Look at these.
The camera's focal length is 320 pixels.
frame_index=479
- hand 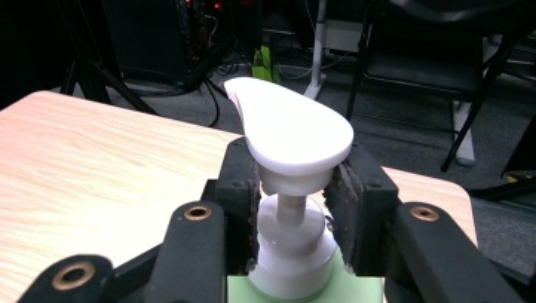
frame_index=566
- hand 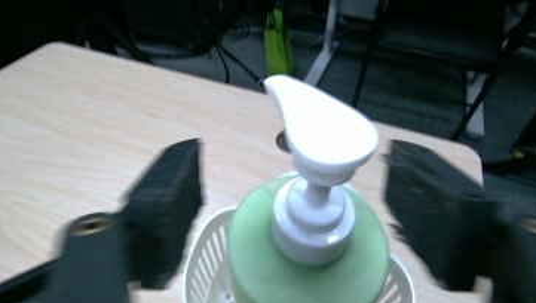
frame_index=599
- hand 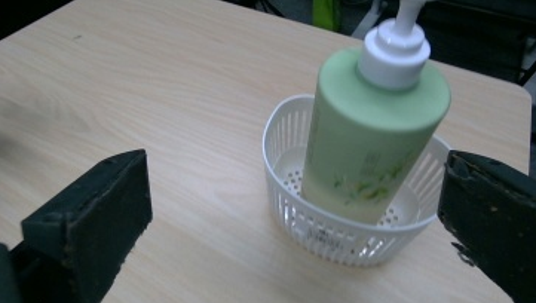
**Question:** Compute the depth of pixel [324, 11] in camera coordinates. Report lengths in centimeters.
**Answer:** 139.4

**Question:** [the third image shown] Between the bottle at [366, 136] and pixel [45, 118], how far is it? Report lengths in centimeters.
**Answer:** 43.7

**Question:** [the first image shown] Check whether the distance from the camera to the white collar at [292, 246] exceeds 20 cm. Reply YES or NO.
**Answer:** NO.

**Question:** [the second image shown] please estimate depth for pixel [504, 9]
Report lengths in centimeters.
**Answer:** 113.9

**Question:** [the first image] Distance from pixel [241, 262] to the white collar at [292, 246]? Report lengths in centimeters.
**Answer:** 4.2

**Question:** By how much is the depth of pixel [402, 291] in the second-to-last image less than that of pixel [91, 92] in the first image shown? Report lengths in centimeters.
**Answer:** 132.8

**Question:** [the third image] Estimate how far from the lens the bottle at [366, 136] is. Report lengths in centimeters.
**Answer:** 18.1

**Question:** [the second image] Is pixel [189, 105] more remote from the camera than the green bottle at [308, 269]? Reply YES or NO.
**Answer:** YES.

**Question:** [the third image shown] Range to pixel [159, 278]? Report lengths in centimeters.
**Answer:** 30.3

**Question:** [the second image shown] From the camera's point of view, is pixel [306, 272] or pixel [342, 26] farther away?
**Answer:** pixel [342, 26]

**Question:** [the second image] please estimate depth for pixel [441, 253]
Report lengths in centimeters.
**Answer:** 7.3

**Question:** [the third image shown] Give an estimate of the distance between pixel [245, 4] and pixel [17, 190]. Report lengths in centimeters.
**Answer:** 160.9

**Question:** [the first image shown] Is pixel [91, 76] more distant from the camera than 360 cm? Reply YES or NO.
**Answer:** NO.

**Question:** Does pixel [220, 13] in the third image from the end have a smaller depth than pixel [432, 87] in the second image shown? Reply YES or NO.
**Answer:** NO.

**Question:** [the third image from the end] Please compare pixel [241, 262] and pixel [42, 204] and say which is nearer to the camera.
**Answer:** pixel [241, 262]

